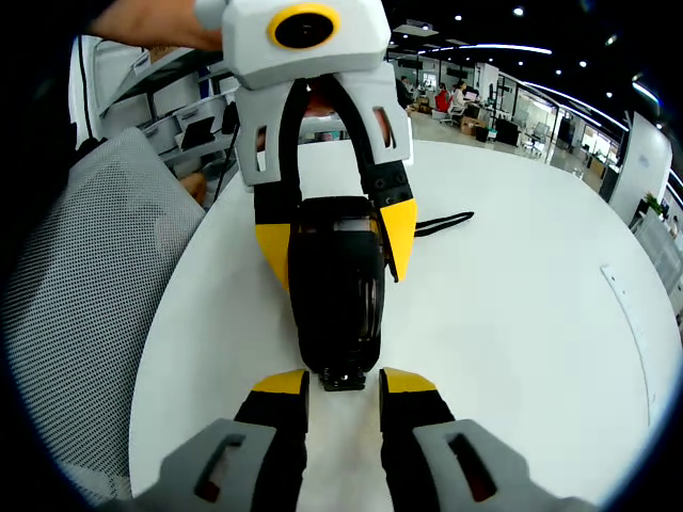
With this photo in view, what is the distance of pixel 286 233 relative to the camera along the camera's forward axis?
115mm

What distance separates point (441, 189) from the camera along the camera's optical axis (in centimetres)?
28.2

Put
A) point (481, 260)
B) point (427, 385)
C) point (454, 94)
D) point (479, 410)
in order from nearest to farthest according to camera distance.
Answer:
point (427, 385), point (479, 410), point (481, 260), point (454, 94)

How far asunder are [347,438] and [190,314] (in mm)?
157

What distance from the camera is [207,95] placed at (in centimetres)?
158.2

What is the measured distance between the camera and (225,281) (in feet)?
0.60

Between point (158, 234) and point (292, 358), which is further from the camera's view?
point (158, 234)

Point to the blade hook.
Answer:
(339,378)

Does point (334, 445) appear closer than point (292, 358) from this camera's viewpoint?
Yes

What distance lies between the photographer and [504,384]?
0.359 ft

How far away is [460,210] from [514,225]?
8.0 cm

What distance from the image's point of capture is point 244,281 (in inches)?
7.21

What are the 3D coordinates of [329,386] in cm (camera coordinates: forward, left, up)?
(11.1, 0.8, -6.6)

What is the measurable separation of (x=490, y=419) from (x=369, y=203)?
0.494 feet

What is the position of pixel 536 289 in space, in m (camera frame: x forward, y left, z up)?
(0.159, -0.184, -0.023)

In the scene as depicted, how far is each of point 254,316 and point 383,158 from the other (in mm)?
139

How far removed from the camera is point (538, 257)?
18.7 cm

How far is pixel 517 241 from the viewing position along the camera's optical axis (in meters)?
0.20
